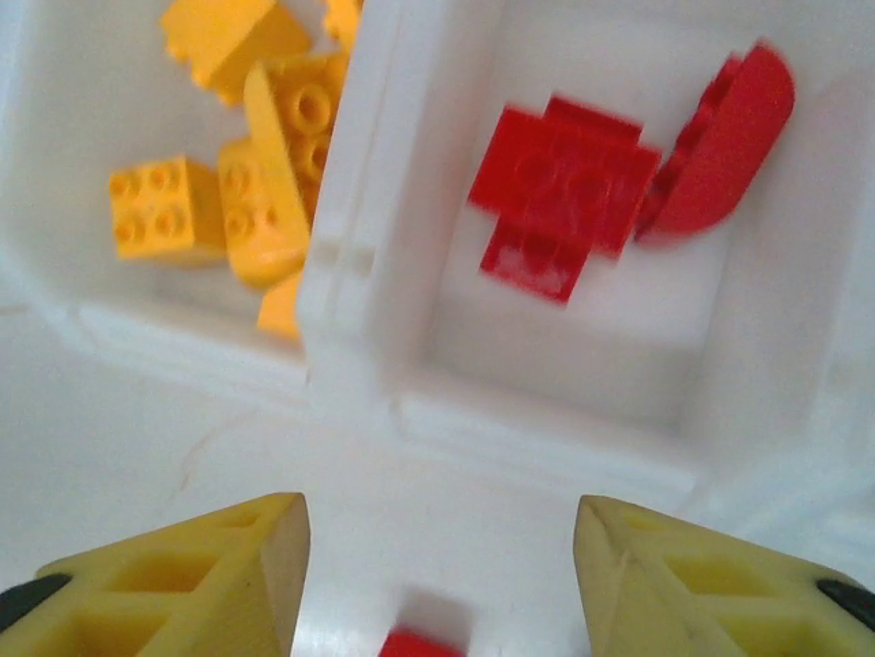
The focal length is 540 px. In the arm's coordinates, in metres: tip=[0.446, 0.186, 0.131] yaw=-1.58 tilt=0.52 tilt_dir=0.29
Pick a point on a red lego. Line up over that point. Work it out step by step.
Red lego: at (745, 108)
Where the gripper would land: (479, 445)
Offset right in the picture ≈ 0.079 m
Offset up in the picture ≈ 0.101 m
Picture right, in the arm's axes = (cos(yaw), sin(yaw)) = (cos(-1.58), sin(-1.58)) = (-0.009, -1.000)
Picture up, in the arm's axes = (-sin(yaw), cos(yaw)) = (1.000, -0.009)
Move = offset right × picture right + offset up × picture up = 0.079 × (-0.009, -1.000) + 0.101 × (1.000, -0.009) = (0.100, -0.080) m
Goal = tip + move = (0.446, 0.186) + (0.100, -0.080) = (0.546, 0.106) m
Distance to move = √(0.100² + (-0.080)²) = 0.128 m
Lined up to begin with (within 0.02 m)? 0.128 ≥ 0.02, so no
